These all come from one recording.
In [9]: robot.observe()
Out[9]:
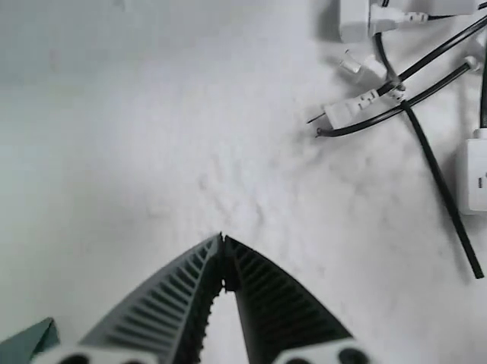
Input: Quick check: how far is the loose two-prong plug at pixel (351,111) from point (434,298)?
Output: About 14.0 centimetres.
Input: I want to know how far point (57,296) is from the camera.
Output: About 28.8 centimetres.
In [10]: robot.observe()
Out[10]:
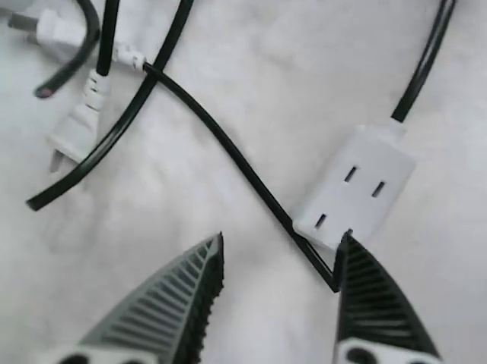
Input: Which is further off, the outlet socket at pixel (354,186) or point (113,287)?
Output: Point (113,287).
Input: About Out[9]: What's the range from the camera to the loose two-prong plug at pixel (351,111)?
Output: About 25.6 centimetres.
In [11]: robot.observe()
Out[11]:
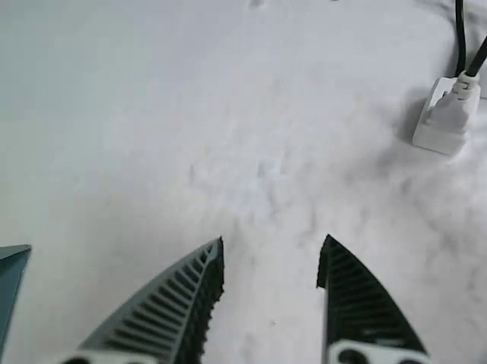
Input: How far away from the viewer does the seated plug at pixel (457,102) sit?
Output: About 19.3 centimetres.
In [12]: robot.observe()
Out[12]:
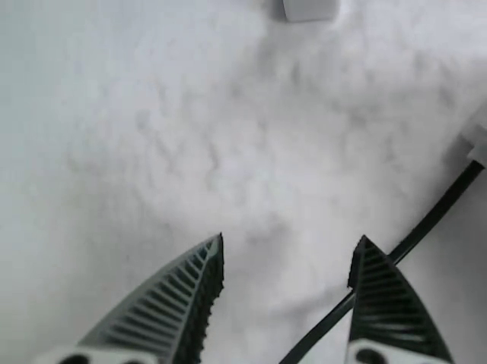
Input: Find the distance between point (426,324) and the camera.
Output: About 8.3 centimetres.
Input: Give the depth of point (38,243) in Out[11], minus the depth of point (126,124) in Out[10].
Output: 8.3 centimetres.
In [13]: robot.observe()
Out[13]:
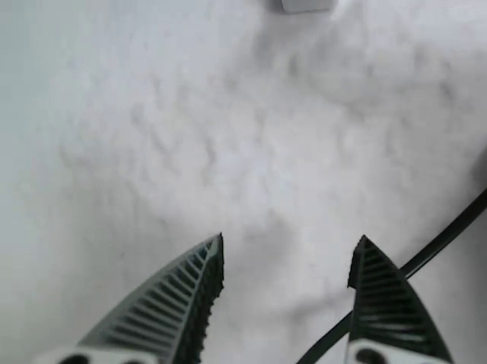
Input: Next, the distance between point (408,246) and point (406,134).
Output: About 5.2 centimetres.
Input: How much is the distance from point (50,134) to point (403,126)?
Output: About 20.1 centimetres.
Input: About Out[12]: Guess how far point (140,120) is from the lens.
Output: About 20.5 centimetres.
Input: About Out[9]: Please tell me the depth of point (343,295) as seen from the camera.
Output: About 24.0 centimetres.
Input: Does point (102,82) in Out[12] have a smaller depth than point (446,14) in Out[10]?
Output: No.
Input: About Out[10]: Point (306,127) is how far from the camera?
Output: About 15.1 centimetres.
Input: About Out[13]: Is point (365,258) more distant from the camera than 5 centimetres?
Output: Yes.
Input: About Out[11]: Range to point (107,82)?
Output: About 31.1 centimetres.
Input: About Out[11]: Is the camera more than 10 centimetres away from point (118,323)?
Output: No.
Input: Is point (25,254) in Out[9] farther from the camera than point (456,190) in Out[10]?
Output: Yes.
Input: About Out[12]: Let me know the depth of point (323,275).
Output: About 16.3 centimetres.
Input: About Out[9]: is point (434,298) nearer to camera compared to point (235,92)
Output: Yes.
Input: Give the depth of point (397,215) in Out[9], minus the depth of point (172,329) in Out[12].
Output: 15.6 centimetres.
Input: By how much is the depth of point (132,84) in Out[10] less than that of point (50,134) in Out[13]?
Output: 5.5 centimetres.
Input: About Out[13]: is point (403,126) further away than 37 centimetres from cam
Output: No.
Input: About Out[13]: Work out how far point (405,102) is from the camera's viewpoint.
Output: About 16.6 centimetres.
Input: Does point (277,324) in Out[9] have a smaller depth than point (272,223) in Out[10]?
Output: Yes.
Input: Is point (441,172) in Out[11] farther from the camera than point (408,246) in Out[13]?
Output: Yes.
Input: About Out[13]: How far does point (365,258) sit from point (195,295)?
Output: About 5.4 centimetres.
